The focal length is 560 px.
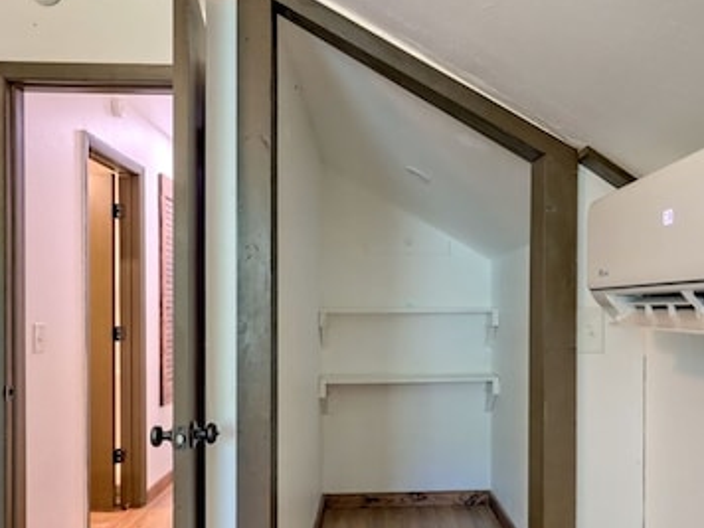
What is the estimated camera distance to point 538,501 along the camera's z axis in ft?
4.62

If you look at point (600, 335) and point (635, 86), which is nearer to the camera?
point (635, 86)

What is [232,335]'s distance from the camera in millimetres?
1455

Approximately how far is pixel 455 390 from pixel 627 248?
243cm

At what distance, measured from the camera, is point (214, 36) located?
1.53m

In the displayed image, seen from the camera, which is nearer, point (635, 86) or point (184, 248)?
point (635, 86)

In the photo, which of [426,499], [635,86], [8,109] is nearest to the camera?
[635,86]

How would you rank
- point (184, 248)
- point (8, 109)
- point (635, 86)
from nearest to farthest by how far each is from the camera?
1. point (635, 86)
2. point (184, 248)
3. point (8, 109)

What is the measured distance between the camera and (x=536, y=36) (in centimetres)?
109

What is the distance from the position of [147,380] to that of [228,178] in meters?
2.40

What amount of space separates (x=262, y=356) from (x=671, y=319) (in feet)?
3.06

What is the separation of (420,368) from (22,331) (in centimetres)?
201

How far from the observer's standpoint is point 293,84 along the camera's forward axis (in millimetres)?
2089

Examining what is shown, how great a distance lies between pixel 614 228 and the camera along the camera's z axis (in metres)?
1.13

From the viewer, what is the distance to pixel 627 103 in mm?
1108

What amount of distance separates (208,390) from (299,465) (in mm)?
981

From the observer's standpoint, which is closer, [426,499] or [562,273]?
[562,273]

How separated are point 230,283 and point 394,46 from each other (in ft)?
2.36

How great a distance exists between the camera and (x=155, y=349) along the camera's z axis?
12.1 ft

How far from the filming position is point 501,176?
6.12ft

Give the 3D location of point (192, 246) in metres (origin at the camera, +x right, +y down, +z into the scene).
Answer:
(-0.35, -0.03, 1.33)

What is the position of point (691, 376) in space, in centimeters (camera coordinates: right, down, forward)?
(81, 27, 124)

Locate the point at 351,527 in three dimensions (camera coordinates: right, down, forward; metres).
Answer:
(0.00, 1.47, 3.03)
